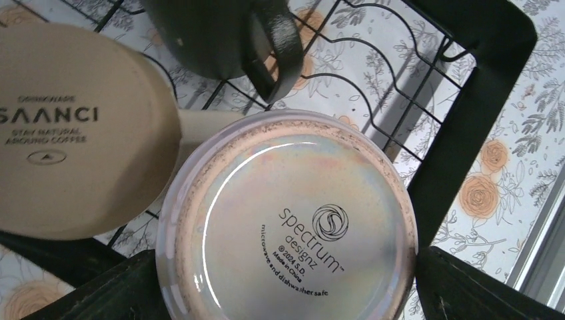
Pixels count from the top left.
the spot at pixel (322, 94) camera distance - 24 cm
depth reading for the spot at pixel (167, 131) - 13 cm
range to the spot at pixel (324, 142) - 9 cm
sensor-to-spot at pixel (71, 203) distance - 11 cm
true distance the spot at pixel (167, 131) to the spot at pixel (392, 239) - 10 cm
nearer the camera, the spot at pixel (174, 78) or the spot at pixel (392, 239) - the spot at pixel (392, 239)
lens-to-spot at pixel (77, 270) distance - 14 cm
